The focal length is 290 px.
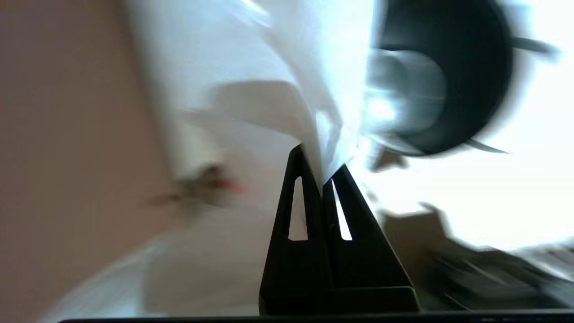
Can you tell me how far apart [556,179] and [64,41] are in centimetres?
98.6

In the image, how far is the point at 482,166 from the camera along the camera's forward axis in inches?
25.50

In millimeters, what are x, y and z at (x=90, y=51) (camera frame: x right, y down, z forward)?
(-344, -200, 512)

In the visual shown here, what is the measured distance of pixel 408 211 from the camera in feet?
2.209

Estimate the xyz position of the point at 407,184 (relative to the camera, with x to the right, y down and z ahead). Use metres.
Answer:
(0.274, 0.043, 0.667)

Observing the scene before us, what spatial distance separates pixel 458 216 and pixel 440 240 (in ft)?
0.220

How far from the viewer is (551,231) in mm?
651

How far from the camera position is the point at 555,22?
0.608 meters

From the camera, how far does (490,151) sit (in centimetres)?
64.3

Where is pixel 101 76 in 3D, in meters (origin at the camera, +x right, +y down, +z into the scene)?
(-0.331, -0.158, 0.522)

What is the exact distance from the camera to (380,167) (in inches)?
26.51

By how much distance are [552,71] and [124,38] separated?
89.5cm

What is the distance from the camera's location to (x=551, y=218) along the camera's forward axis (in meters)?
0.648

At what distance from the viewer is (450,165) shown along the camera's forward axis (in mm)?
655

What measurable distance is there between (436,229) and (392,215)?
0.104 m

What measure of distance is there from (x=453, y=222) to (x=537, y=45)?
1.366ft

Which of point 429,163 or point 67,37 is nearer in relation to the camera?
point 67,37

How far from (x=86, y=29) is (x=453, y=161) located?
0.771 meters

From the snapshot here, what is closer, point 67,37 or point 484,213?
point 67,37

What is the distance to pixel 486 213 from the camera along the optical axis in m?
0.659
